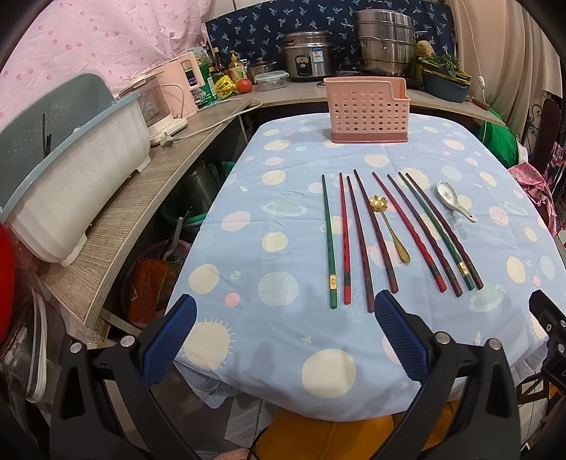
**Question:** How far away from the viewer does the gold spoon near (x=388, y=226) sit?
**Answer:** about 27.7 cm

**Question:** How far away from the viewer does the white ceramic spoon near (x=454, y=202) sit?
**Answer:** about 27.5 cm

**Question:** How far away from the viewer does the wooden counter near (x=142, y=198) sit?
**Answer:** about 32.9 cm

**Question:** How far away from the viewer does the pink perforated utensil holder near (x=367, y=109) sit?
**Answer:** about 38.2 cm

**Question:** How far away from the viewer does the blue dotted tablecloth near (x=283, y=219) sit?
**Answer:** about 32.4 cm

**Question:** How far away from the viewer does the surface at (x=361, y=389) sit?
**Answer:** about 15.5 cm

